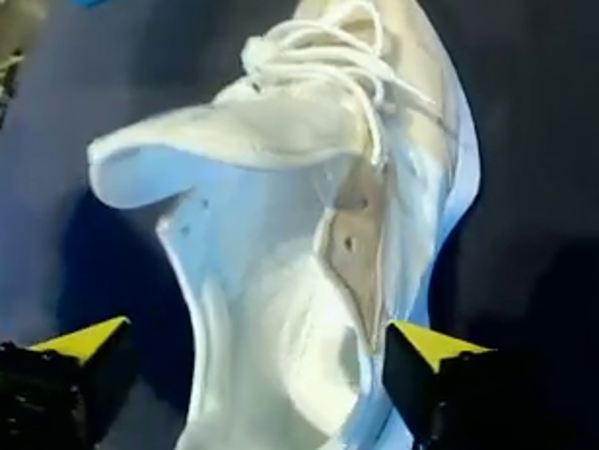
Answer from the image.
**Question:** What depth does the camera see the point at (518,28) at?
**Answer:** 20.0 cm

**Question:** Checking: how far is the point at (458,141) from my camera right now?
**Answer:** 18.5 cm

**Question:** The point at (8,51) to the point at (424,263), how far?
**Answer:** 471.3 cm

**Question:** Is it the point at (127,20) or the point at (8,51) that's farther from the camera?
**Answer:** The point at (8,51)

